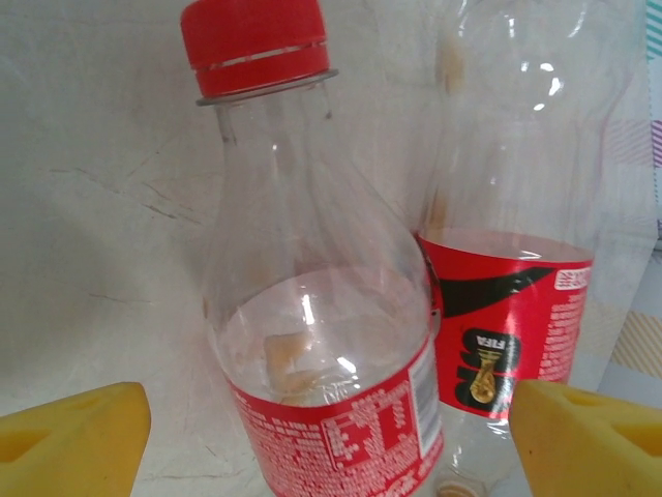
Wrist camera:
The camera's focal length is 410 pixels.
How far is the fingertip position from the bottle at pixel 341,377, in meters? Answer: It measures 0.007 m.
